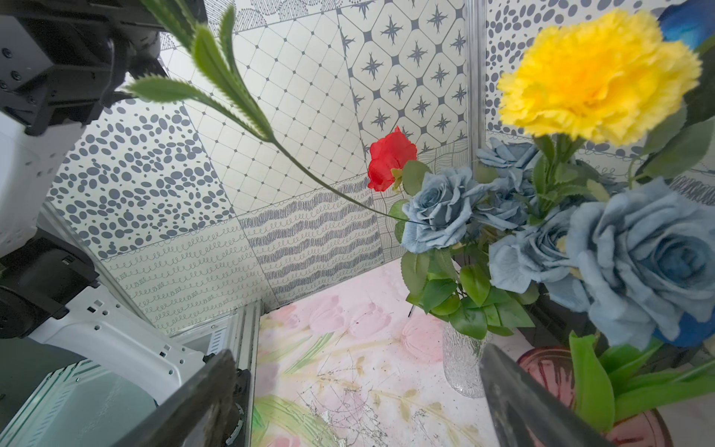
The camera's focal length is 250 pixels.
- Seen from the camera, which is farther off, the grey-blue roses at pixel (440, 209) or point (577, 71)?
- The grey-blue roses at pixel (440, 209)
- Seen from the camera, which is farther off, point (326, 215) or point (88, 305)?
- Point (326, 215)
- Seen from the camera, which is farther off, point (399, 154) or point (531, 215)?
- Point (399, 154)
